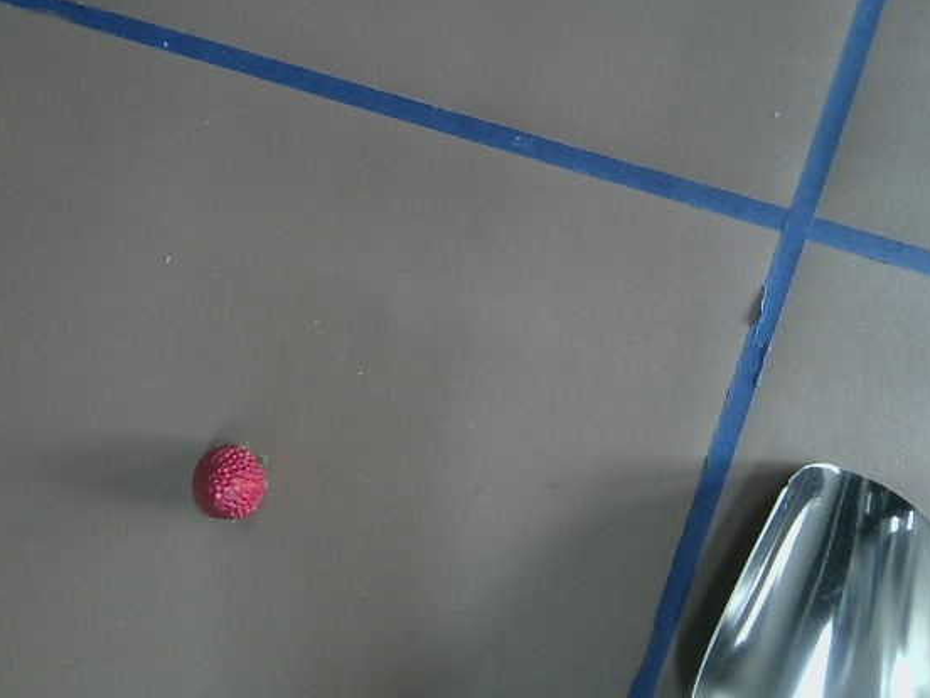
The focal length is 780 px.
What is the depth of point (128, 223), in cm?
35.4
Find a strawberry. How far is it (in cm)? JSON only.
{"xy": [231, 477], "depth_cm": 32.4}
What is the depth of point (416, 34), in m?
0.340
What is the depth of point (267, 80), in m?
0.347
